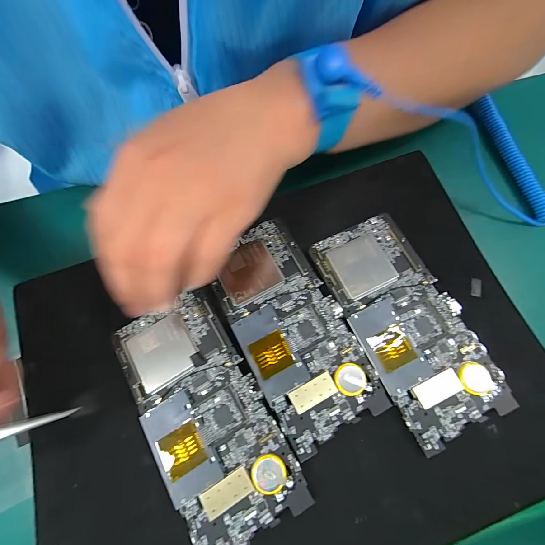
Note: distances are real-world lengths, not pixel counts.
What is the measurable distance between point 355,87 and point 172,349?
0.639ft

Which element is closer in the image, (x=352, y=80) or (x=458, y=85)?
(x=352, y=80)

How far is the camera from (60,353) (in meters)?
0.208

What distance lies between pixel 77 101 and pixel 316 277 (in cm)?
19.2

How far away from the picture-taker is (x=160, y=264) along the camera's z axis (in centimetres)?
13.9

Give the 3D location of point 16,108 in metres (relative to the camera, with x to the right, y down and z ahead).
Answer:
(-0.149, -0.095, 0.165)

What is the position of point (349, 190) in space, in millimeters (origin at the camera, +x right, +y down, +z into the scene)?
(63, -68, 236)

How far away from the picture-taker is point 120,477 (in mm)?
189

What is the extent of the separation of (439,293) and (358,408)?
10.0 centimetres

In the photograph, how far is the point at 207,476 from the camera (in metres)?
0.170

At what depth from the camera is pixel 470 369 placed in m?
0.188

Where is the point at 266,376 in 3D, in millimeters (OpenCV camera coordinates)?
(-4, 69, 190)

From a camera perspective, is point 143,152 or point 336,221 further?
point 336,221

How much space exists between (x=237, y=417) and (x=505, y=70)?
0.284 meters

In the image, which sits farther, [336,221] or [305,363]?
[336,221]

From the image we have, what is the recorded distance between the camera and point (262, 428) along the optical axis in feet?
0.594

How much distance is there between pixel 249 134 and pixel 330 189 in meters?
0.110

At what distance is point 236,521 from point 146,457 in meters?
0.075

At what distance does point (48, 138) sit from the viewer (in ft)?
0.599

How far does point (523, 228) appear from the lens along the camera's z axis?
886mm

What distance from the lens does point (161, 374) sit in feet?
0.632
